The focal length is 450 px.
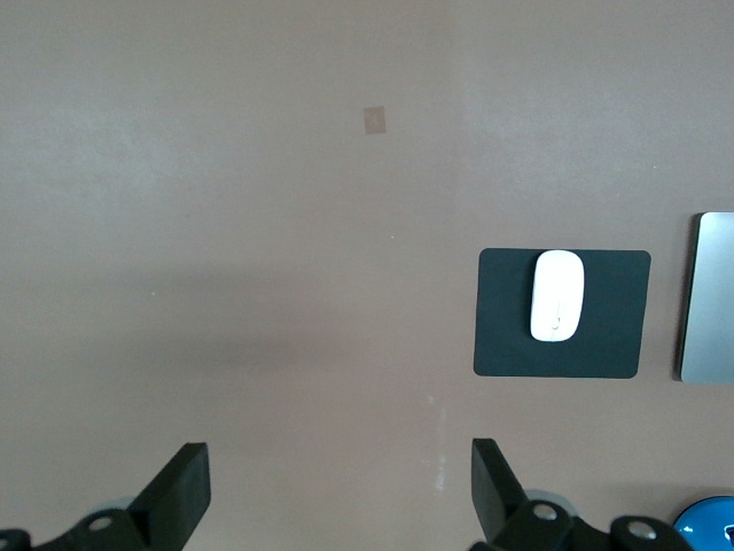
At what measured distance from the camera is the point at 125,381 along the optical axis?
1.905 ft

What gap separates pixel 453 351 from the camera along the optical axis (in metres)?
0.562

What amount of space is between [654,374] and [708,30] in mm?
403

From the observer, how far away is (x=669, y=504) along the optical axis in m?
0.589

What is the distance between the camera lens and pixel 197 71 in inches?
20.20

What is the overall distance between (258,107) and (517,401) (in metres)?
0.483

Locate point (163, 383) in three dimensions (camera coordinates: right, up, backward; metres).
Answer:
(-0.272, -0.136, -0.580)

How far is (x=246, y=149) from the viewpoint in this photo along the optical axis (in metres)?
0.527

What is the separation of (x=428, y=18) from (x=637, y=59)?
24.1cm

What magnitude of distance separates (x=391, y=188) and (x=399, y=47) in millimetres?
158

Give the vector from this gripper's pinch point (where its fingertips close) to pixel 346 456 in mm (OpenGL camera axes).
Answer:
(-21, -171, -425)

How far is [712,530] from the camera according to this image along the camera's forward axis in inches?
22.20

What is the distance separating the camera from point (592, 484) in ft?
1.926

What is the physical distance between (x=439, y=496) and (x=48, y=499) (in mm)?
540

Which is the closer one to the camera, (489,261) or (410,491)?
(489,261)

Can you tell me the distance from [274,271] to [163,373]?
20.3 centimetres

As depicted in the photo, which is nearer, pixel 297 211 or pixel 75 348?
pixel 297 211

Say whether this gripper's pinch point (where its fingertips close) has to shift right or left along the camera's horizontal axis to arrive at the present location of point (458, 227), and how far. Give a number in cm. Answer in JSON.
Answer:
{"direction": "right", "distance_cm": 11.6}

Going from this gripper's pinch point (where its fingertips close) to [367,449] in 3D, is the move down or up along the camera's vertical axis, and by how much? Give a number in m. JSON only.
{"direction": "down", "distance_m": 0.161}

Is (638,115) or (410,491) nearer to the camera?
(638,115)

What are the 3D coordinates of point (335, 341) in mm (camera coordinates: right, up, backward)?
(-44, -77, -564)

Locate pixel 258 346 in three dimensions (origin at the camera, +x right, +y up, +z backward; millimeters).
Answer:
(-143, -84, -567)

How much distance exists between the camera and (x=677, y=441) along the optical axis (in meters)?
0.574

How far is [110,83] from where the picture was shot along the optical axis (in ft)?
1.698

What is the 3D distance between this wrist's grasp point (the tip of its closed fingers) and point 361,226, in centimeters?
39.5
